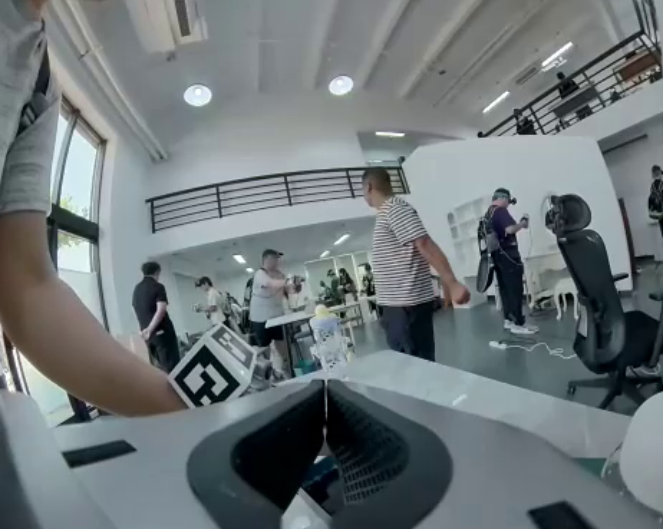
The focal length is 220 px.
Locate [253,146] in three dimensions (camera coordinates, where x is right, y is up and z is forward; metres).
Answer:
(-1.804, 2.760, 4.571)

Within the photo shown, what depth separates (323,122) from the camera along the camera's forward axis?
507.0 cm

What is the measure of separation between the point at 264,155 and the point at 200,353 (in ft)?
17.576

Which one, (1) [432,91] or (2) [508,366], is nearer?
(2) [508,366]

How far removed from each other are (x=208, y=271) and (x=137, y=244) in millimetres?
2714

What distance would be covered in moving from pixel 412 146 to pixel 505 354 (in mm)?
6330

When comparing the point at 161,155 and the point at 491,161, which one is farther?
the point at 161,155

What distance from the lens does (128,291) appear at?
288.5cm

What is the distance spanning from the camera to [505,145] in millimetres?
2787

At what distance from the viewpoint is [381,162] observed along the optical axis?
5730 mm

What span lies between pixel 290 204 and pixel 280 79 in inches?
129.76

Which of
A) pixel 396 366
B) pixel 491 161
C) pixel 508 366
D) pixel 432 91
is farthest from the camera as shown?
pixel 432 91

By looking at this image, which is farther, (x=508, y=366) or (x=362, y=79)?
(x=362, y=79)

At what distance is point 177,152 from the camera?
4.108 metres

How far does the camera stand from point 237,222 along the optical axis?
4313 millimetres

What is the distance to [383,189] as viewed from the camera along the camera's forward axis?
1.295 metres

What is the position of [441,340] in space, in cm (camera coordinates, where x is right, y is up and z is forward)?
(144.7, -98.8, 258.7)

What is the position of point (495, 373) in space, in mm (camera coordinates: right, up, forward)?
(1411, -915, 1474)

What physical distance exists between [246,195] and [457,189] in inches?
171.16

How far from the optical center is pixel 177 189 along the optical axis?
13.369 feet

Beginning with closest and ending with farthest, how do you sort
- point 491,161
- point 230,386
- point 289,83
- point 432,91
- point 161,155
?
point 230,386 → point 491,161 → point 161,155 → point 289,83 → point 432,91

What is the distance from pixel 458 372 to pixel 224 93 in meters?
6.383

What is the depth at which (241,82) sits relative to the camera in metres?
4.019
